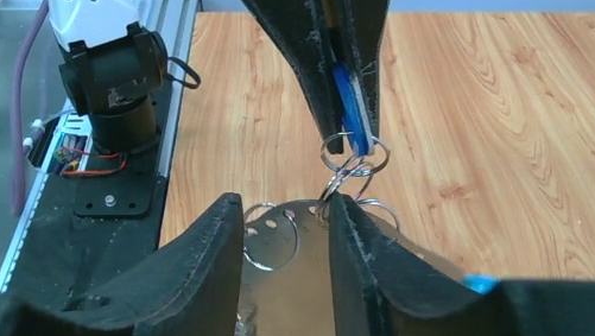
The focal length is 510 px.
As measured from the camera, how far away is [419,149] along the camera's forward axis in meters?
0.548

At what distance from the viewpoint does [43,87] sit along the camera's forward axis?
1.938 ft

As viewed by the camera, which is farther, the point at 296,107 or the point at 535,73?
the point at 535,73

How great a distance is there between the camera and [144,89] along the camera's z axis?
44.6cm

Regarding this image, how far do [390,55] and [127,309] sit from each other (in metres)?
0.622

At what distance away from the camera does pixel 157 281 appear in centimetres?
8.4

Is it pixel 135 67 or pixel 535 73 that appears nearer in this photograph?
pixel 135 67

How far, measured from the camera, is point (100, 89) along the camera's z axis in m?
0.421

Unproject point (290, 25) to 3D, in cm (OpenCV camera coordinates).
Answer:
(-0.2, -3.2, 11.5)

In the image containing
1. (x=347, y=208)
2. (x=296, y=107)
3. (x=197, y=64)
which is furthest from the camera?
(x=197, y=64)

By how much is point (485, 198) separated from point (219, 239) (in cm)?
44.8

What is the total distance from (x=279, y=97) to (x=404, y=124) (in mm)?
146

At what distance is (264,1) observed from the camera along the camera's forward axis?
4.23 inches

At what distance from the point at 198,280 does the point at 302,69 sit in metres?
0.062

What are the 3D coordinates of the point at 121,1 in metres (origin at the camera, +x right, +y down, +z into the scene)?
(-0.141, -0.133, 0.398)

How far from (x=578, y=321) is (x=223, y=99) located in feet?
1.880

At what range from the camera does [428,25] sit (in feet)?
2.292

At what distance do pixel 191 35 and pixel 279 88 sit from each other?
16.0 centimetres

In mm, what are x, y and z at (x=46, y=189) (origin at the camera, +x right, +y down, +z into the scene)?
(-244, 21, 490)

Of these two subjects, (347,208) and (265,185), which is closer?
(347,208)

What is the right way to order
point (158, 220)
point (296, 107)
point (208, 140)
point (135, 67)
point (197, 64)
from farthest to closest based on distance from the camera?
point (197, 64) → point (296, 107) → point (208, 140) → point (158, 220) → point (135, 67)

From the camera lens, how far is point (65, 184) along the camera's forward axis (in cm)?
49.4

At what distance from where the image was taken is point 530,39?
2.249 feet
